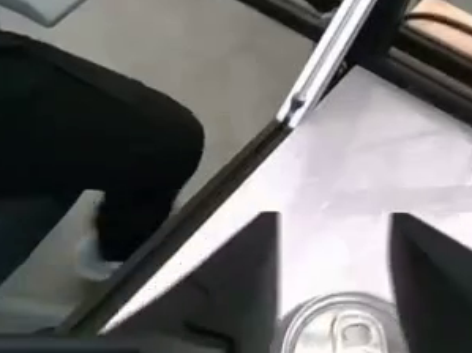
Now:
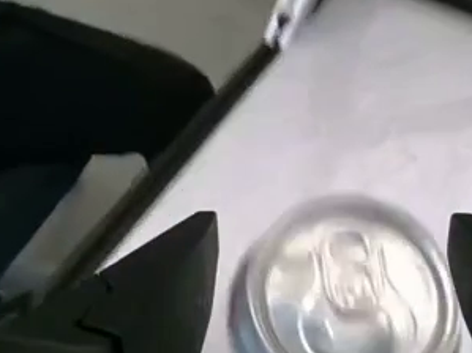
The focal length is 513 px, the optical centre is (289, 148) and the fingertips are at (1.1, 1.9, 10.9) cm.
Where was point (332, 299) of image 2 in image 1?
out of view
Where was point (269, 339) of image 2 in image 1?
out of view
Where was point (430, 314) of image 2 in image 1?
out of view
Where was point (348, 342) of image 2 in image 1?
out of view
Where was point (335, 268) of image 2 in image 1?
[346, 351]
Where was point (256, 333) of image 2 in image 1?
out of view
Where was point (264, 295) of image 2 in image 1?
out of view
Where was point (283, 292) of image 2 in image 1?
out of view
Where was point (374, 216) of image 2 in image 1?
[377, 311]
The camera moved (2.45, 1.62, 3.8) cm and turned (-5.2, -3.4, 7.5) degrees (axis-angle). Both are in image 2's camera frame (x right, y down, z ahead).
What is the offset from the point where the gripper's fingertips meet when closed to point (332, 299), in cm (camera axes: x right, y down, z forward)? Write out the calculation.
Match in image 1: out of view, so can't triangulate
Depth: about 12.6 cm
Right of the camera = (x - centre x) * depth / focal length = (332 - 289) * 12.6 / 513 = 1.1 cm
Down from the camera = (y - centre y) * depth / focal length = (299 - 148) * 12.6 / 513 = 3.7 cm
Offset = (right, down, depth) - fingertips = (1.1, 3.7, 12.6) - (1.1, 1.9, 10.9) = (0.0, 1.8, 1.7) cm
Between the fingers? no
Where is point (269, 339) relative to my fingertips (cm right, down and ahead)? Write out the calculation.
Match in image 1: out of view, so can't triangulate
Depth: about 11.9 cm
Right of the camera = (x - centre x) * depth / focal length = (269 - 289) * 11.9 / 513 = -0.5 cm
Down from the camera = (y - centre y) * depth / focal length = (339 - 148) * 11.9 / 513 = 4.4 cm
Offset = (right, down, depth) - fingertips = (-0.5, 4.4, 11.9) - (1.1, 1.9, 10.9) = (-1.6, 2.5, 1.0) cm
Between the fingers? no
